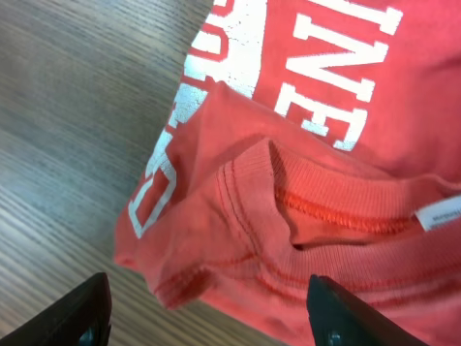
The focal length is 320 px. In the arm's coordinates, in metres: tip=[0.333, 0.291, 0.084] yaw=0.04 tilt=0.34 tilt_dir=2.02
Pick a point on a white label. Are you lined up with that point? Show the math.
White label: pixel (444, 211)
Spot straight below the gripper: (225, 256)
Offset right in the image ≈ 0.086 m
Offset up in the image ≈ 0.016 m
Image right, in the arm's axes = (cos(yaw), sin(yaw)) = (cos(0.04), sin(0.04)) = (0.999, 0.040)
Image up, in the arm's axes = (-sin(yaw), cos(yaw)) = (-0.040, 0.999)
Move = offset right · image right + offset up · image up = 0.086 · (0.999, 0.040) + 0.016 · (-0.040, 0.999) = (0.085, 0.019) m
New position = tip + move = (0.333, 0.291) + (0.085, 0.019) = (0.418, 0.310) m
Length of the move = √(0.085² + 0.019²) = 0.087 m
Lined up (within 0.02 m)? 0.087 ≥ 0.02, so no
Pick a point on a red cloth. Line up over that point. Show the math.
Red cloth: pixel (271, 203)
Spot straight below the gripper: (225, 256)
Offset right in the image ≈ 0.018 m
Offset up in the image ≈ 0.019 m
Image right, in the arm's axes = (cos(yaw), sin(yaw)) = (cos(0.04), sin(0.04)) = (0.999, 0.040)
Image up, in the arm's axes = (-sin(yaw), cos(yaw)) = (-0.040, 0.999)
Move = offset right · image right + offset up · image up = 0.018 · (0.999, 0.040) + 0.019 · (-0.040, 0.999) = (0.017, 0.020) m
New position = tip + move = (0.333, 0.291) + (0.017, 0.020) = (0.350, 0.311) m
Length of the move = √(0.017² + 0.020²) = 0.026 m
Lined up before moving (within 0.02 m)? 0.026 ≥ 0.02, so no
